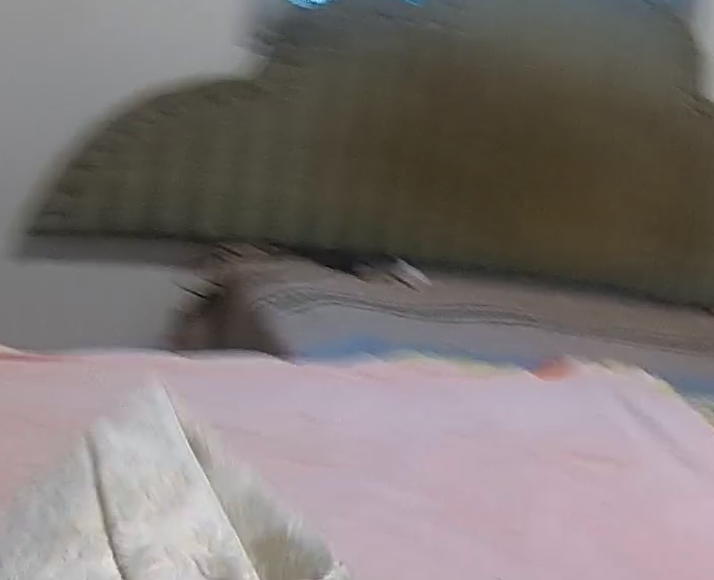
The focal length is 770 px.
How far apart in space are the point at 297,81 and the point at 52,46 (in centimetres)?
47.9

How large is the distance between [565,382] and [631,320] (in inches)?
36.74

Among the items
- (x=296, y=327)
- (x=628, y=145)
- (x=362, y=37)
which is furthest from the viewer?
(x=628, y=145)

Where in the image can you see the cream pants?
(130, 569)

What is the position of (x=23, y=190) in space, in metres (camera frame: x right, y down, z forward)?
(-0.632, -0.212, 1.386)

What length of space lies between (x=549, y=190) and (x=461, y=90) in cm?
33.1

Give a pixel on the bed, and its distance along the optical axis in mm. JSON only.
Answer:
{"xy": [498, 487], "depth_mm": 601}

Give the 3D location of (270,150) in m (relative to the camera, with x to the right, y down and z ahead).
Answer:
(-0.165, -0.278, 1.507)

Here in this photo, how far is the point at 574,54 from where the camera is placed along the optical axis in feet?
5.68

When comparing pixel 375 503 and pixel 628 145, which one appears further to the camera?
pixel 628 145

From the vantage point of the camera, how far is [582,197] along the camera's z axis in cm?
182.8

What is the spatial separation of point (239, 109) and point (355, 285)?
42.1cm

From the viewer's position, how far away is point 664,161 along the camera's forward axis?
1.91 meters

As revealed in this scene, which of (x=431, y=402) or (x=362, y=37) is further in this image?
(x=362, y=37)

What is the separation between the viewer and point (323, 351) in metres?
1.04

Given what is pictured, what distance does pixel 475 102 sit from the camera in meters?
1.65

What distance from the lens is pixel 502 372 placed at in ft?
2.95

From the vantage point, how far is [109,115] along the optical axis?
1412mm

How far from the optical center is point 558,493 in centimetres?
61.1
